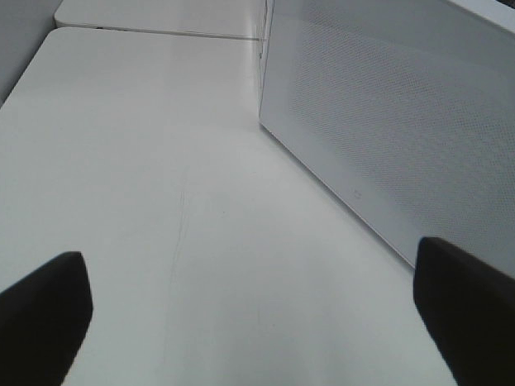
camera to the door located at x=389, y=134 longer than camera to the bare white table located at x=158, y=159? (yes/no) No.
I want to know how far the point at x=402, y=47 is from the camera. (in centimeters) Depth: 33.3cm.
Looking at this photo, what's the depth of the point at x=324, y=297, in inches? 16.1in.
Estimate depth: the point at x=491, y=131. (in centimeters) Roughly 30.1cm.
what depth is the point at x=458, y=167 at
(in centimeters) I'd say 33.8cm.
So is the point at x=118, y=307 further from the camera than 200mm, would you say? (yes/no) Yes.
